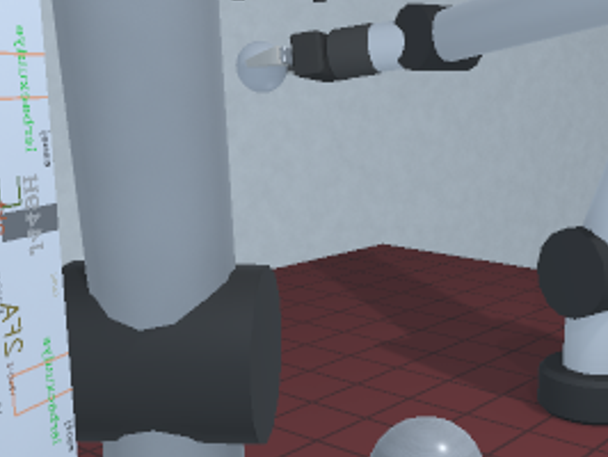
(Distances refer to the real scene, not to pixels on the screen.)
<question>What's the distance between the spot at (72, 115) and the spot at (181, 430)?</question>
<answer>123 millimeters</answer>
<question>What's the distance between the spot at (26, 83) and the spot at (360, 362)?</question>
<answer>615 millimeters</answer>
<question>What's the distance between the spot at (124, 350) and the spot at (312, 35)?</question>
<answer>705 millimeters</answer>
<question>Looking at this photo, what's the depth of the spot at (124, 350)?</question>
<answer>354 millimeters</answer>
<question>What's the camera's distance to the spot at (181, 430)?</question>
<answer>362 millimeters</answer>
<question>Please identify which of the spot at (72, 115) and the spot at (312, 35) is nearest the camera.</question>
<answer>the spot at (72, 115)</answer>
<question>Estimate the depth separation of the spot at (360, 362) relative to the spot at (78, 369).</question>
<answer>461 millimeters</answer>
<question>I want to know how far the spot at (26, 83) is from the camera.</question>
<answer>231 millimeters</answer>
